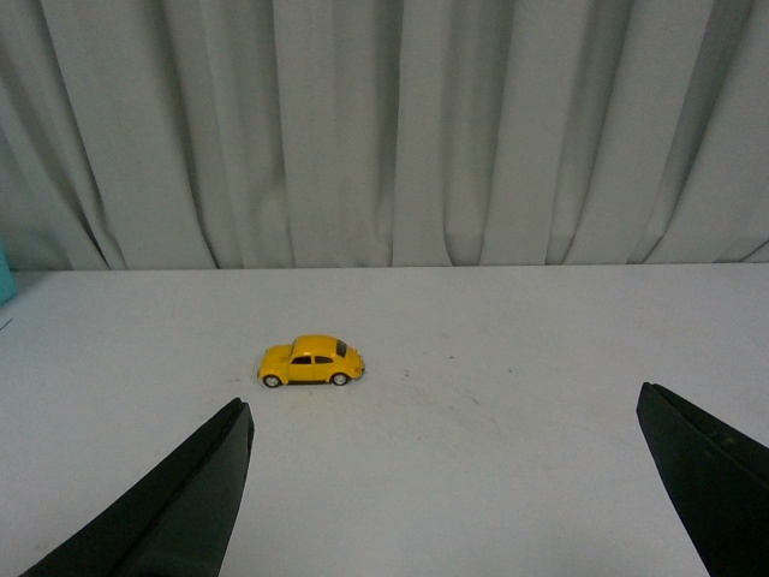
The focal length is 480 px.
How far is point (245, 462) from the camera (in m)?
0.097
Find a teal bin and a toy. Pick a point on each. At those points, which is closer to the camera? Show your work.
Teal bin: at (6, 283), depth ≈ 63.1 cm
Toy: at (316, 357), depth ≈ 45.5 cm
Compare the depths: 45.5 < 63.1
Closer to the camera: toy
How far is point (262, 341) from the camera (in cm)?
56.4
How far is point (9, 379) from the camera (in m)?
0.509
